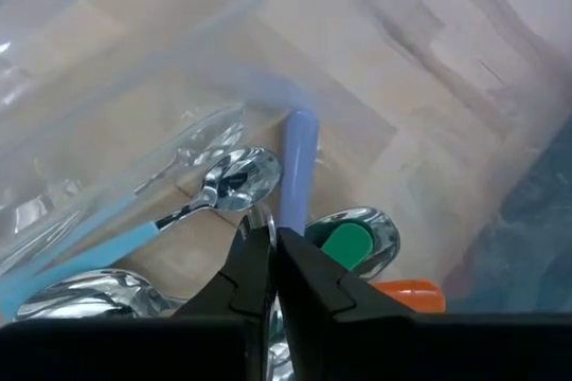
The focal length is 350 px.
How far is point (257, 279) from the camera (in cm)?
7.2
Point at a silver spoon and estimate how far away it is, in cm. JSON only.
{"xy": [242, 179], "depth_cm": 18.9}
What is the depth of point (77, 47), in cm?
17.5
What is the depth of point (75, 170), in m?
0.187
